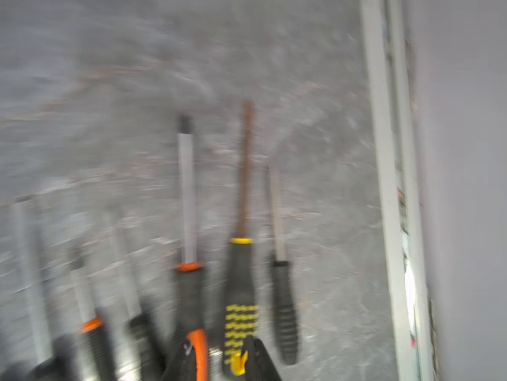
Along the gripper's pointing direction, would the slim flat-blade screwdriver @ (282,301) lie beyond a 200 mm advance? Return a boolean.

False

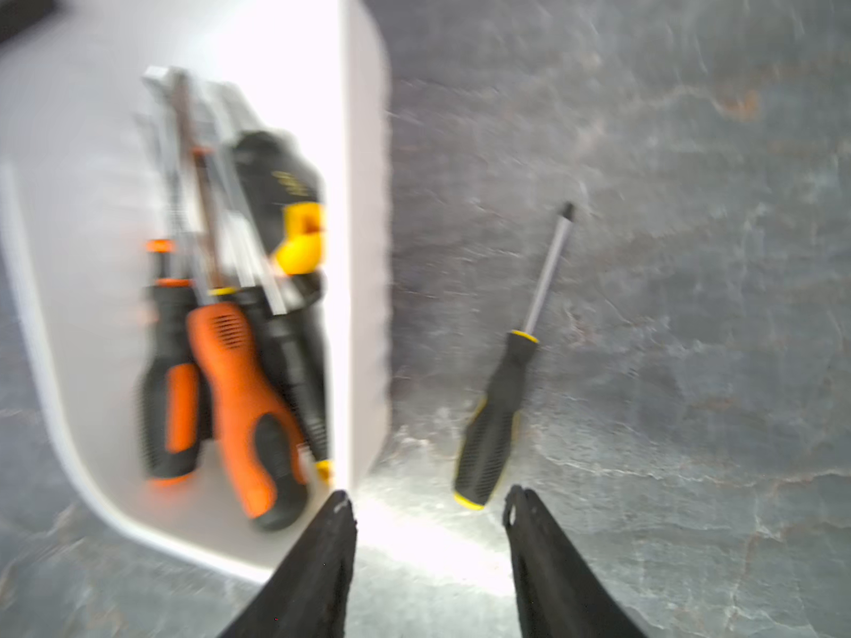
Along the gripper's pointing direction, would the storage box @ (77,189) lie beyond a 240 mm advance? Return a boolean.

False

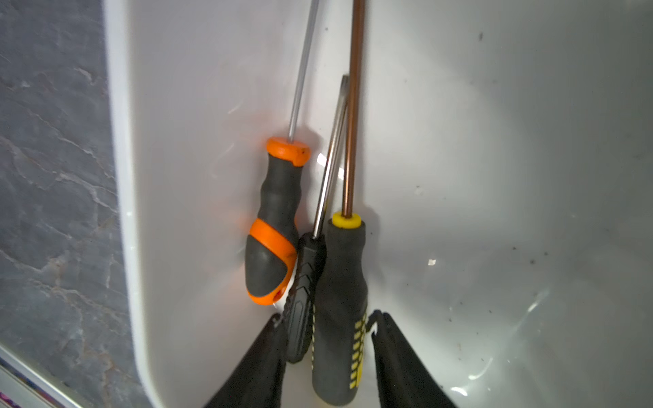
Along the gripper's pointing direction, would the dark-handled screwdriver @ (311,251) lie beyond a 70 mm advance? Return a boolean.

False

